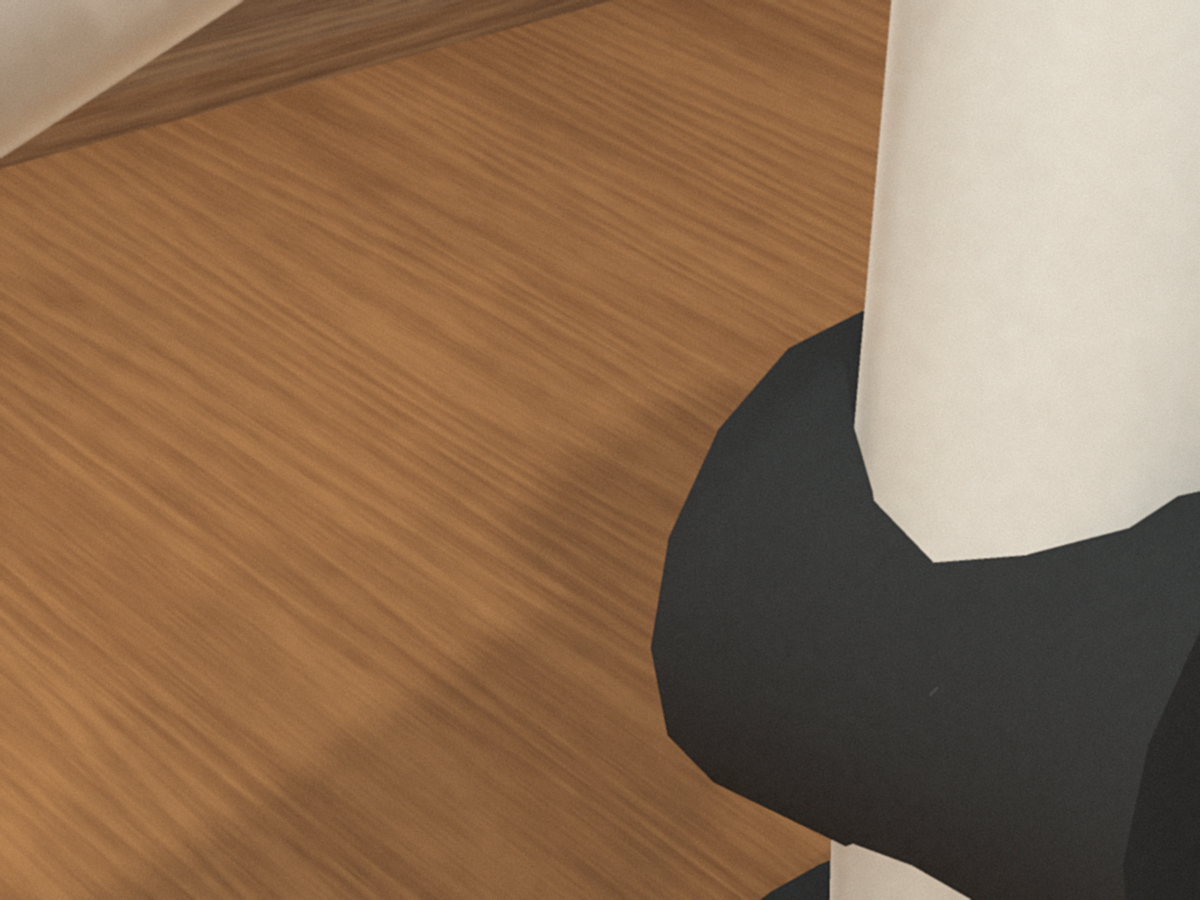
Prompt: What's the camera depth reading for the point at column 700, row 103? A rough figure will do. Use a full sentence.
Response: The depth at the point at column 700, row 103 is 48 inches.

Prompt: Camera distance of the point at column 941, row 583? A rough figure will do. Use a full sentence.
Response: Relative to the camera, the point at column 941, row 583 sits at a depth of 25 inches.

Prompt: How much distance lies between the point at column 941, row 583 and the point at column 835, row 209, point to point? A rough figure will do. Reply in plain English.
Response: Straight-line distance, the point at column 941, row 583 to the point at column 835, row 209: 21 inches.

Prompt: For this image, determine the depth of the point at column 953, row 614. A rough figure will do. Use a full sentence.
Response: From where the picture was taken, the point at column 953, row 614 is about 25 inches away.

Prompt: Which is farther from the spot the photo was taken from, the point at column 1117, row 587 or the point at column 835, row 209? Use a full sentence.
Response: Of the two, the point at column 1117, row 587 and the point at column 835, row 209, the farther is the point at column 835, row 209.

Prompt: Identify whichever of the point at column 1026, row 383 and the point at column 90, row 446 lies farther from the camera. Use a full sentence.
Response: Of the point at column 1026, row 383 and the point at column 90, row 446, the one with the larger depth is the point at column 90, row 446.

